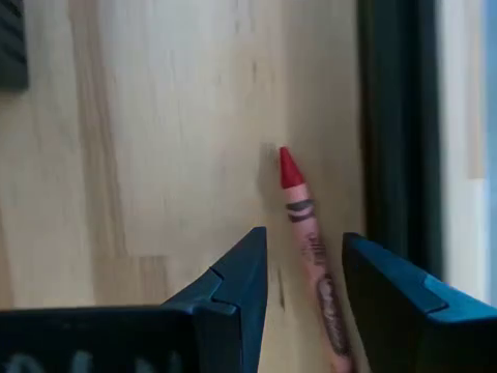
Sighting down the gripper, is the black frame rail seen at (397,124) within 20 mm of that line?
Answer:
No
Required end-effector translation to the red crayon seen at (303,222) (mm)?
Answer:
Left 3 mm, up 3 mm and forward 9 mm
the depth at the black frame rail seen at (397,124) (mm)?
Answer:
108 mm
